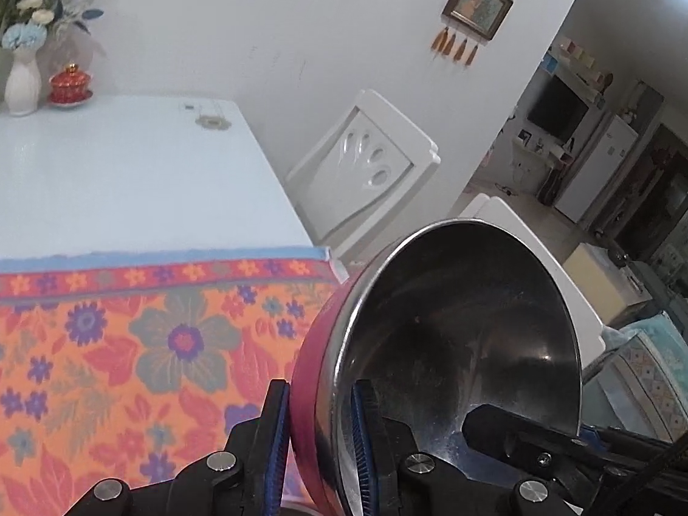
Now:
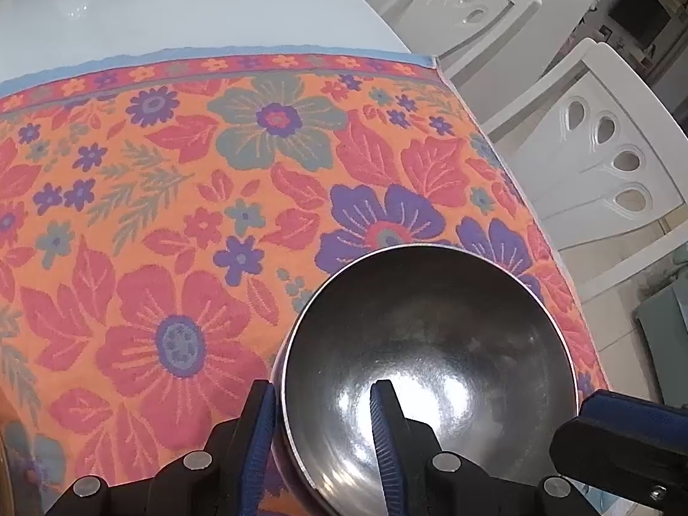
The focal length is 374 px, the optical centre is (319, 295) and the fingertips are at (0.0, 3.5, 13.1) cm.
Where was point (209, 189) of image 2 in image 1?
[134, 412]
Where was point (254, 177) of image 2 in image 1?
[166, 401]
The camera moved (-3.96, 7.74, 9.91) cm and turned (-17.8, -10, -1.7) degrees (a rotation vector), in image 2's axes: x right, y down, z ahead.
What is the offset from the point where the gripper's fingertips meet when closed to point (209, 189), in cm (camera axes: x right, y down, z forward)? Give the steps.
In image 1: (134, 412)
Lens distortion: too large to triangulate
Depth by eye ≈ 25.3 cm
Right of the camera ≈ -7.9 cm
Down from the camera ≈ -7.6 cm
From the fingertips = (right, down, depth) − fingertips = (-7.9, -7.6, 25.3) − (0.0, 3.5, 13.1) = (-7.9, -11.1, 12.2) cm
Would closing now pinch that exact spot? no
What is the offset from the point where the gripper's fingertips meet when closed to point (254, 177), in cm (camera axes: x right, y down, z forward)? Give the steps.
In image 1: (166, 401)
Lens distortion: too large to triangulate
Depth by eye ≈ 26.6 cm
Right of the camera ≈ -4.9 cm
Down from the camera ≈ -8.7 cm
From the fingertips = (right, down, depth) − fingertips = (-4.9, -8.7, 26.6) − (0.0, 3.5, 13.1) = (-4.9, -12.2, 13.5) cm
Would closing now pinch that exact spot? no
